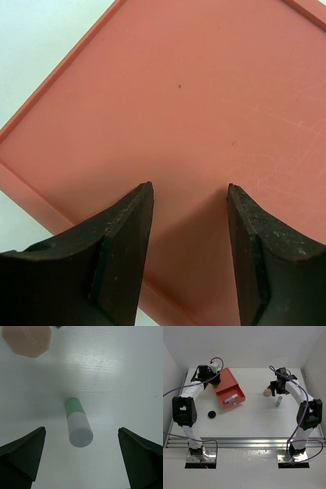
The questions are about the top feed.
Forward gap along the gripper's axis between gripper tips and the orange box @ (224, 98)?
Approximately 0.042 m

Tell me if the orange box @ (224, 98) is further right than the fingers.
Yes

